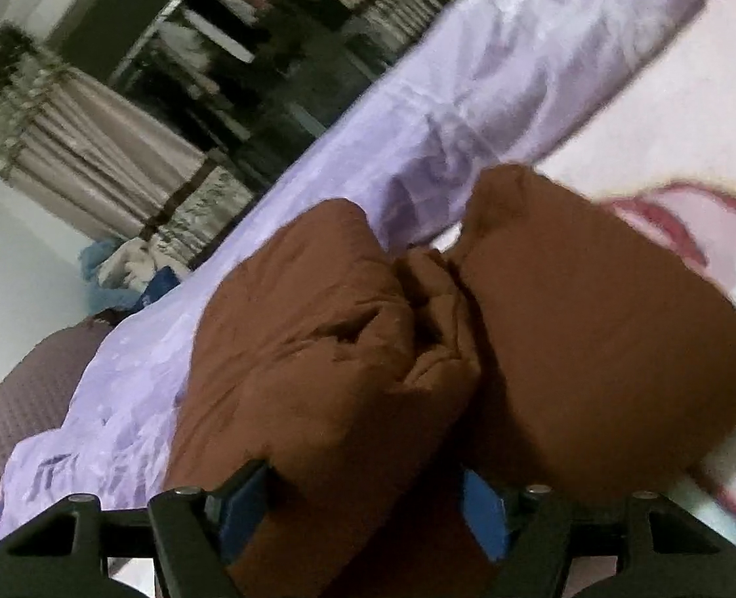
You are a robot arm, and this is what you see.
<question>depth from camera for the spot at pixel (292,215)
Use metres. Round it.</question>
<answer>0.69 m.</answer>
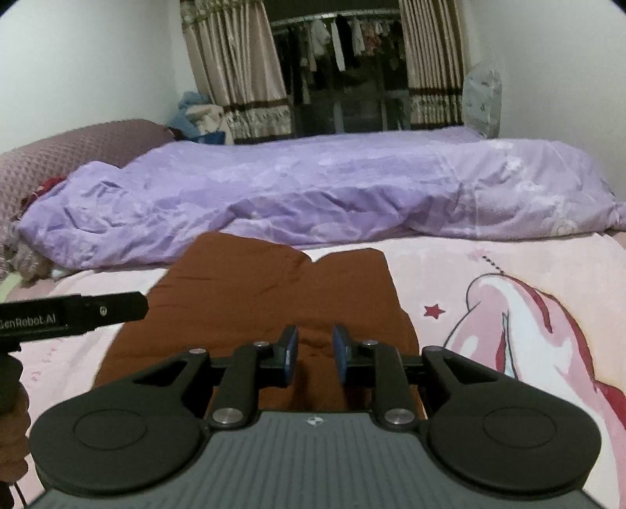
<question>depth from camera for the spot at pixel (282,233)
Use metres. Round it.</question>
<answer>0.54 m.</answer>
